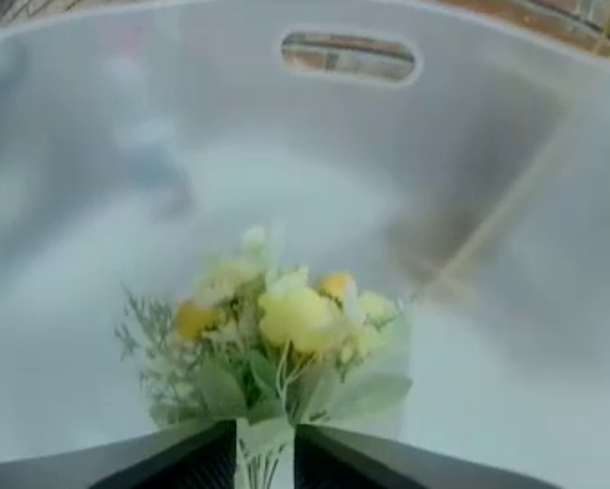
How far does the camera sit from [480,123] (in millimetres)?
141

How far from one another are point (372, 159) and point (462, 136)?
0.195ft

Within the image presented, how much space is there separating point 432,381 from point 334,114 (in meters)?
0.225

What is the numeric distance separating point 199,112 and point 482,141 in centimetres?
19.0

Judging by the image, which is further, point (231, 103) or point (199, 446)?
point (231, 103)

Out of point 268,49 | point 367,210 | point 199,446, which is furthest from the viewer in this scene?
point 367,210

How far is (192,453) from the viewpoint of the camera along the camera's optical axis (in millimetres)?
64

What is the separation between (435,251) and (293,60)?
0.170 meters

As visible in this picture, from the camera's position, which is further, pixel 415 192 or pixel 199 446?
pixel 415 192

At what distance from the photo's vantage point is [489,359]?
221 millimetres

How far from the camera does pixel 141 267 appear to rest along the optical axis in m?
0.249

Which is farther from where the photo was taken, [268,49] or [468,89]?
[268,49]

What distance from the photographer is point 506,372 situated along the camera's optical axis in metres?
0.215

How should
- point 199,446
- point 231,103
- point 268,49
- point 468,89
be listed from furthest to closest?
point 231,103, point 268,49, point 468,89, point 199,446

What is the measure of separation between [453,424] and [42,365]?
1.284 feet

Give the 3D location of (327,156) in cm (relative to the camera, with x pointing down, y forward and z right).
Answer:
(-6.3, 19.5, 1.7)

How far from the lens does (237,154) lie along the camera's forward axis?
8.19 inches

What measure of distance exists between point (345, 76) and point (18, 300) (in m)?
0.399

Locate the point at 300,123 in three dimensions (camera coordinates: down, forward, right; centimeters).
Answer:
(-8.4, 18.5, -0.2)

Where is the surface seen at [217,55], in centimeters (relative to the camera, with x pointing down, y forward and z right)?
(-12.8, 16.0, -5.4)

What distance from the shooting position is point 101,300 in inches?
8.95

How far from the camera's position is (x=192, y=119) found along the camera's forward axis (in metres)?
0.196

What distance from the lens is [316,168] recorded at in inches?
8.05
